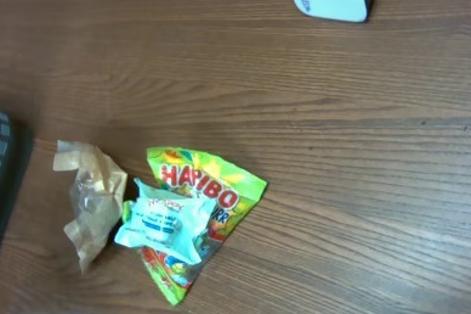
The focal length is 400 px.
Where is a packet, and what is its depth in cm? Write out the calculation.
Pixel: (165, 218)
Endpoints: (157, 249), (172, 194)
Span in the image = sqrt((172 - 157)^2 + (249 - 194)^2) = 57 px
Actual span ≈ 6.0 cm
Distance = focal length * actual span / span in the image = 400 * 6.0 / 57 = 42.1 cm
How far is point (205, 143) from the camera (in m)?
0.509
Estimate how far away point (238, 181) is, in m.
0.452
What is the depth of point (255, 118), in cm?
48.4
